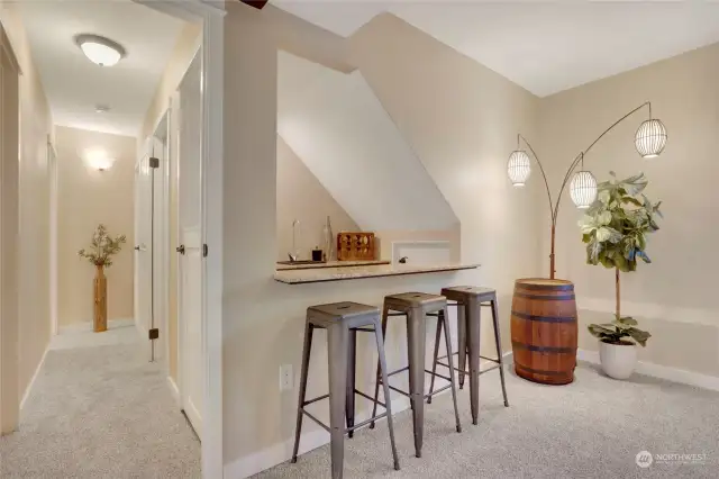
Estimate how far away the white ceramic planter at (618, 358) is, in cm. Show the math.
Opposite edges: (618, 343), (618, 379)
Physical span ≈ 26.6 cm
Span in the image = 379 − 343 = 36 px
Focal length ≈ 370 px
Distance from the camera = focal length × physical span / span in the image = 370 × 26.6 / 36 = 273.4 cm
